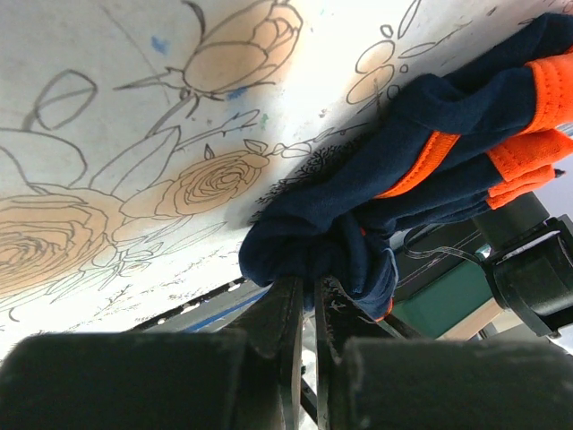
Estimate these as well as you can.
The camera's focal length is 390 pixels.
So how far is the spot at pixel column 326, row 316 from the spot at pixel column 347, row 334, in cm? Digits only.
1.2
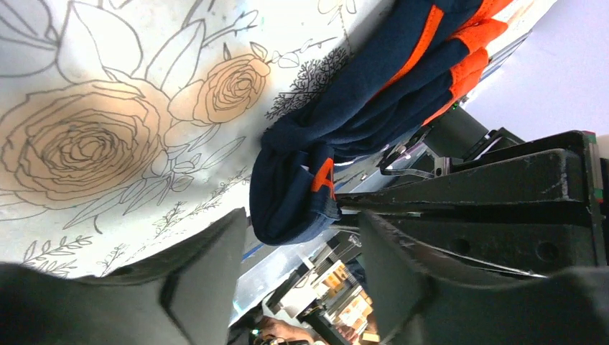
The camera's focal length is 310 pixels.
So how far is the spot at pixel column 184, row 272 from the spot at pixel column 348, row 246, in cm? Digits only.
83.3
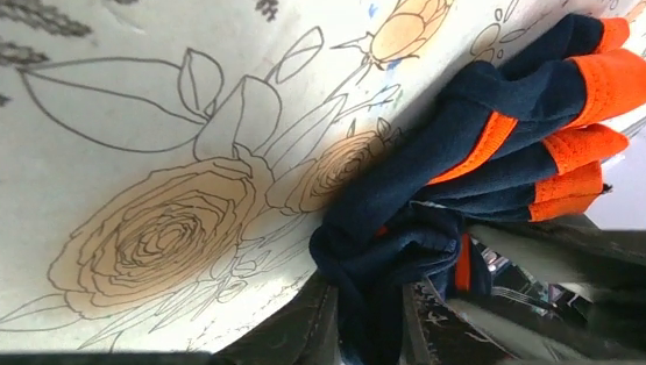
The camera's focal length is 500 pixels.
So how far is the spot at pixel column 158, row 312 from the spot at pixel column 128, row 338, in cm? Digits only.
0.9
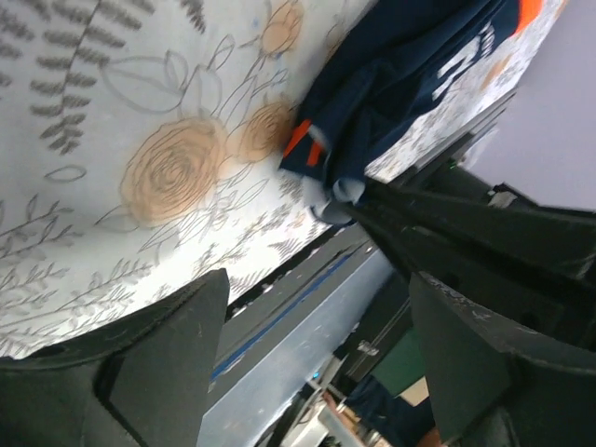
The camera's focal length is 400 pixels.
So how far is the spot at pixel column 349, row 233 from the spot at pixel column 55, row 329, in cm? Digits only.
24.9
